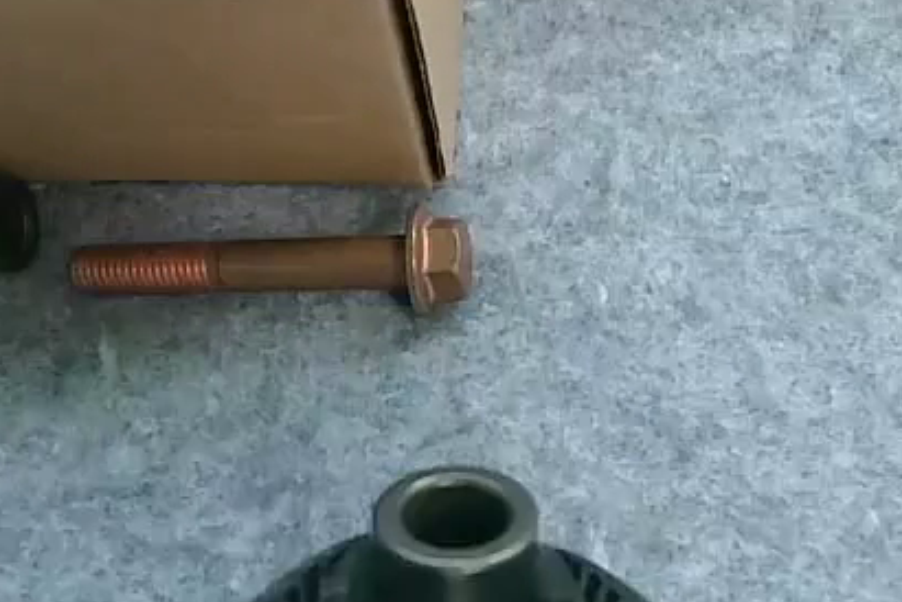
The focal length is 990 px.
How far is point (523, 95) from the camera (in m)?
0.205
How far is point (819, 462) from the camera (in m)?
0.178
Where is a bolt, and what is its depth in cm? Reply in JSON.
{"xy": [271, 262], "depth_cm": 18.1}
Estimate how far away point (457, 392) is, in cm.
18.7
